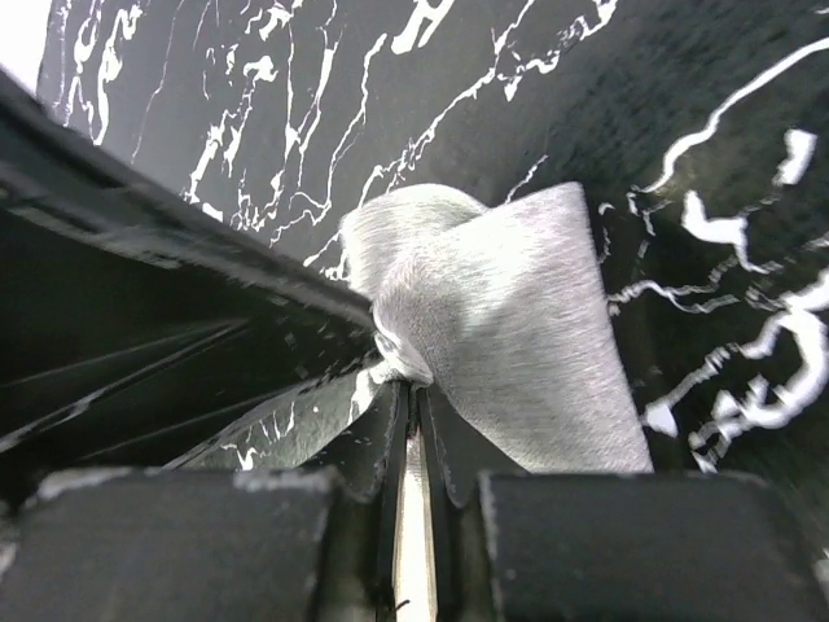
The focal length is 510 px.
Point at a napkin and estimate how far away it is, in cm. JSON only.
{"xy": [525, 311], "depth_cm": 12.9}
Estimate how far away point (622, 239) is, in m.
0.132
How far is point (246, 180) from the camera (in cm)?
23.1
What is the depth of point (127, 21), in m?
0.282
